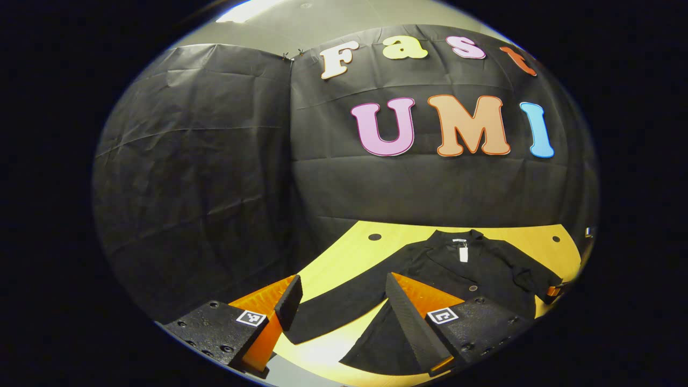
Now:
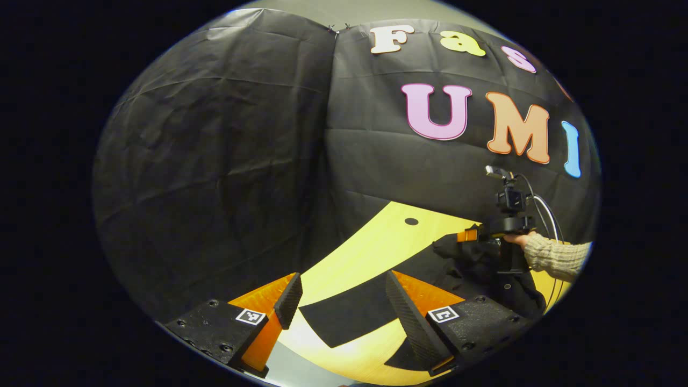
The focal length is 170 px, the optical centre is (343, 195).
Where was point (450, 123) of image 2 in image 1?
[398, 138]
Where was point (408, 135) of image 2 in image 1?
[364, 156]
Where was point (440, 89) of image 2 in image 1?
[385, 105]
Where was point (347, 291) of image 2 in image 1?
[305, 303]
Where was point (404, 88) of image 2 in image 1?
[353, 111]
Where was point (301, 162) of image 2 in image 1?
[271, 196]
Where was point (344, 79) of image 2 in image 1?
[302, 110]
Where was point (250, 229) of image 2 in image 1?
[234, 259]
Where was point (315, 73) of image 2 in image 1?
[273, 109]
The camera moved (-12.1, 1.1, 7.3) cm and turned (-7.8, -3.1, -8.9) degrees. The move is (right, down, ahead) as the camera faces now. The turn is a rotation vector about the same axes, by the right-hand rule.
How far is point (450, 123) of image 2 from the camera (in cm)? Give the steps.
In image 1: (398, 138)
Lens distortion: too large to triangulate
Depth by eye: about 57.1 cm
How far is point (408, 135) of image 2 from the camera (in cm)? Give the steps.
In image 1: (364, 156)
Lens distortion: too large to triangulate
Depth by eye: about 70.5 cm
